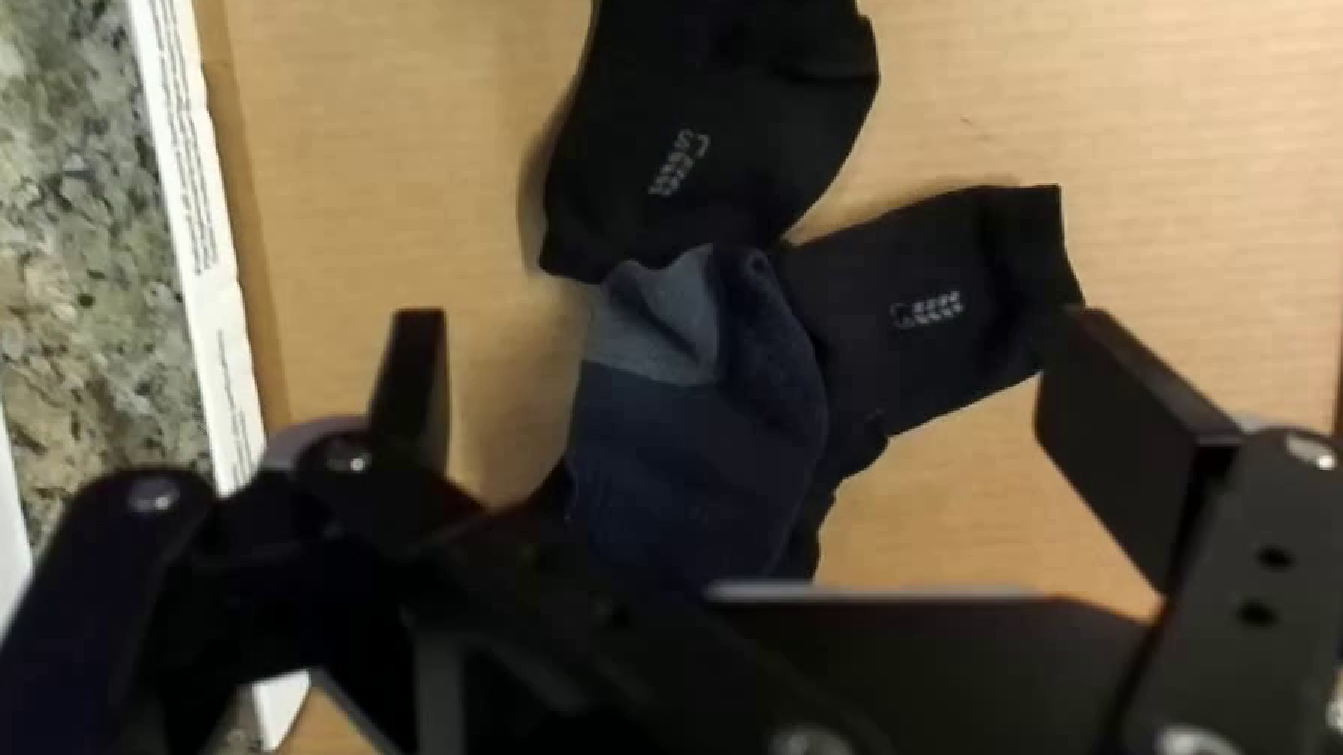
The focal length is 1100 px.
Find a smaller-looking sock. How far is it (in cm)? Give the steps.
Position in the image: (697, 433)
Endpoints: (578, 389), (821, 441)
Size in the image = sqrt((821 - 578)**2 + (441 - 389)**2) = 249 px
Real size ~ 7.8 cm
Distance = focal length * real size / size in the image = 1100 * 7.8 / 249 = 34.5 cm
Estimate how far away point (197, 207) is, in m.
0.340
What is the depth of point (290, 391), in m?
0.383
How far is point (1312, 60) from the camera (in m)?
0.346
